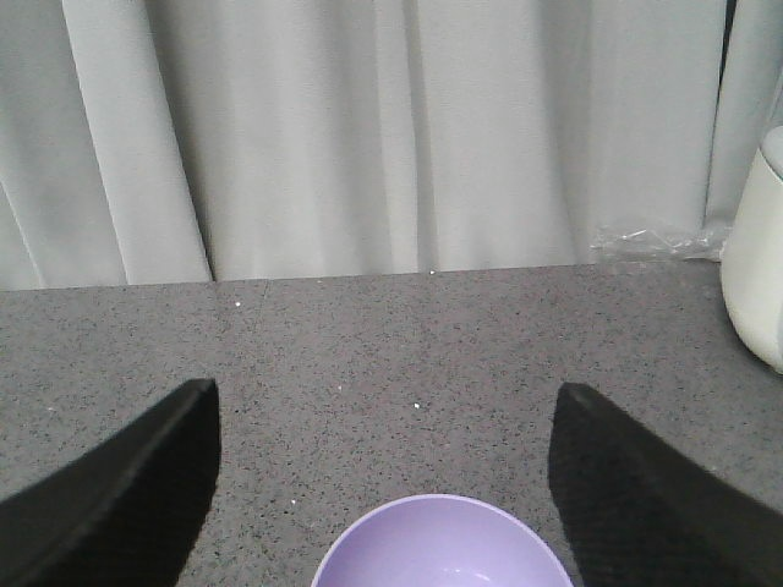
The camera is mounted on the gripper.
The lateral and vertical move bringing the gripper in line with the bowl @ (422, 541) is 21 millimetres right and 202 millimetres down.
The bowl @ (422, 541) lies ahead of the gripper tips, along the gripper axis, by 174 millimetres.
